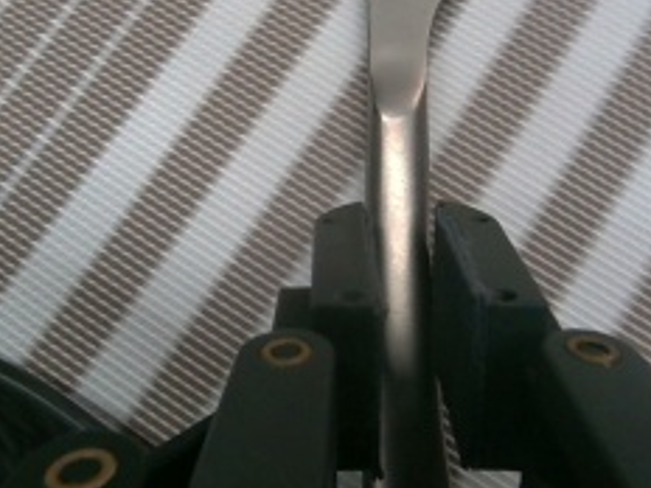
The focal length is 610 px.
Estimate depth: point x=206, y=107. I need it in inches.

Depth: 4.8 in.

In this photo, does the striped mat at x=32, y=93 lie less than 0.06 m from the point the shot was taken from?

Nope.

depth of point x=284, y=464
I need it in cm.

It's 5.5 cm away.

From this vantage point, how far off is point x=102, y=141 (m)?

0.122 m from the camera.

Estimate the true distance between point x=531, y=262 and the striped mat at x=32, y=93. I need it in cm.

Roughly 10.4 cm in a straight line.

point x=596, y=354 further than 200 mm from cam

Nope.

